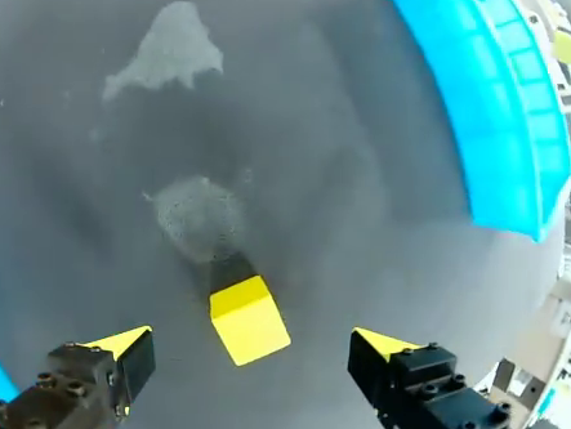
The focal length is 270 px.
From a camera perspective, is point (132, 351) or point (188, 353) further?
point (188, 353)

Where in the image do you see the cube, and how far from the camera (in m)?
(249, 320), 0.114 m

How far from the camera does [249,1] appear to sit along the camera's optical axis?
13.2 centimetres

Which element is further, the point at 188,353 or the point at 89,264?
the point at 188,353

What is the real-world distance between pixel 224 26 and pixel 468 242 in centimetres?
25.0

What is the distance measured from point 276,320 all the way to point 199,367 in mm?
69

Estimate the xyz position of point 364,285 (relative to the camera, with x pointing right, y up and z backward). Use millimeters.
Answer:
(52, -45, -169)

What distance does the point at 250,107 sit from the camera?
0.138 meters

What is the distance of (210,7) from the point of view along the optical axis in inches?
4.93

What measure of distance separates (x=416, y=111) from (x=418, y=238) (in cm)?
9.3

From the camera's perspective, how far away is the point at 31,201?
4.04 inches

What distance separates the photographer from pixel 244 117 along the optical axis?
137 mm

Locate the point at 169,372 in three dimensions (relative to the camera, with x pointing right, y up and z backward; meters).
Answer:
(-0.069, -0.098, -0.135)

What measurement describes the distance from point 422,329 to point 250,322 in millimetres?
162

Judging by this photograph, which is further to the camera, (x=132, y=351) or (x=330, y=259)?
(x=330, y=259)

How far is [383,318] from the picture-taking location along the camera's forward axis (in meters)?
0.178

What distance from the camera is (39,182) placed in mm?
104

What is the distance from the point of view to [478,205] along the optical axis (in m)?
0.184
